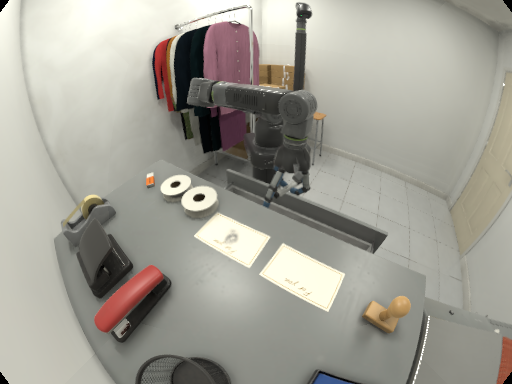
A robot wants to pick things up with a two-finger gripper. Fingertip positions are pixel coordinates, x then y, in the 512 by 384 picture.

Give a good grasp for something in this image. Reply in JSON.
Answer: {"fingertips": [[161, 195], [194, 184]]}

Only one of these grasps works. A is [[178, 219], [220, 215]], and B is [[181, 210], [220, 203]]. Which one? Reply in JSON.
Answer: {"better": "B", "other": "slips"}

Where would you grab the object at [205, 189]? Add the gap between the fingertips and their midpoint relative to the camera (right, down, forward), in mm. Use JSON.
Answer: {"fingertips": [[181, 209], [219, 198]], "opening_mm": 90, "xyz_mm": [-124, 26, 406]}

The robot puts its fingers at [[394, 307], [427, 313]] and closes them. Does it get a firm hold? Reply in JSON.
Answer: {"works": false, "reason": "finger_hits_object"}

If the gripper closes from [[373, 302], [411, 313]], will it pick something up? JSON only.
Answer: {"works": true}

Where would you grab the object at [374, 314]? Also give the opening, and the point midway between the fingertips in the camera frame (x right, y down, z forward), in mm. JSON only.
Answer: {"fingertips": [[379, 330], [403, 292]], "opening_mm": 75, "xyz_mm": [190, 165, 176]}

